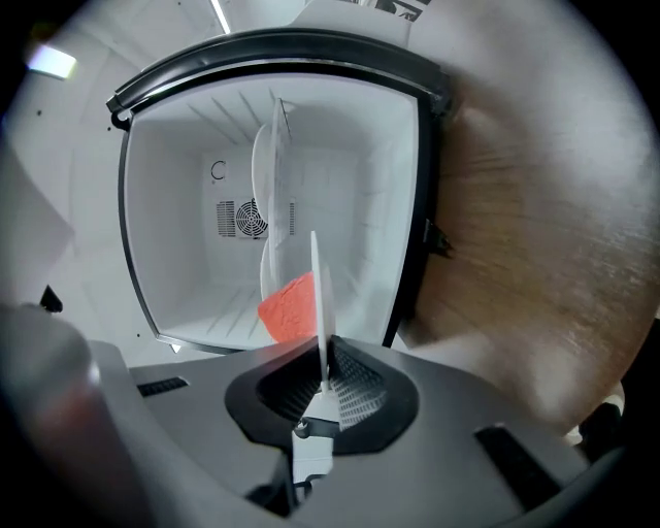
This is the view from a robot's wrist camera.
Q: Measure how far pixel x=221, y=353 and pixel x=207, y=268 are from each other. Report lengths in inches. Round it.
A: about 10 inches
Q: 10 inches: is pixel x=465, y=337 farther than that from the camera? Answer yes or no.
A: no
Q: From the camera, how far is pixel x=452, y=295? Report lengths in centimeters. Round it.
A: about 16 centimeters
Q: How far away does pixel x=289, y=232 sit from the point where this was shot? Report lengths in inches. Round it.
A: about 14 inches
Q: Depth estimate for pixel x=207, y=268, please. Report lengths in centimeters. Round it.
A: about 36 centimeters
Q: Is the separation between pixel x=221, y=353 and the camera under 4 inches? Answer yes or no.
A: no
